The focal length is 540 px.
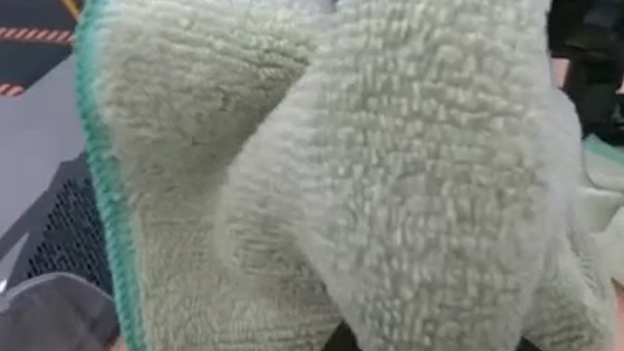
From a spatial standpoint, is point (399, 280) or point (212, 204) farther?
point (212, 204)

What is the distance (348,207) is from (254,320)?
0.146 feet

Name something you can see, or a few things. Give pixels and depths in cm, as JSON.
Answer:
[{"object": "sage towel", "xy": [439, 340], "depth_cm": 6.9}]

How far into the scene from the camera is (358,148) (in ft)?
0.241

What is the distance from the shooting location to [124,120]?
103mm

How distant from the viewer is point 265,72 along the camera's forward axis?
9.5 cm

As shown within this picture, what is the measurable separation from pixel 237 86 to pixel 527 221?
0.179 ft

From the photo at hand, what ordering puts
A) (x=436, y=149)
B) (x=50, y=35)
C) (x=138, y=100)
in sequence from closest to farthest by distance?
(x=436, y=149) → (x=138, y=100) → (x=50, y=35)

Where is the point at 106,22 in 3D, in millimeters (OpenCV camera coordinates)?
(-35, -26, 100)

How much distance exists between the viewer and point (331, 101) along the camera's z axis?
0.075m

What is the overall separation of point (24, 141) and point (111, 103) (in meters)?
2.396

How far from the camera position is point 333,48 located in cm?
7.7

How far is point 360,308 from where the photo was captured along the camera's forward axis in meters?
0.074

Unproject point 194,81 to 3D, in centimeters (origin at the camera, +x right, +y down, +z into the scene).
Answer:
(-2.0, -1.6, 9.8)

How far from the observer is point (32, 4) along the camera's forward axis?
3.309m

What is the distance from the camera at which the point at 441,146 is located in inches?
2.69
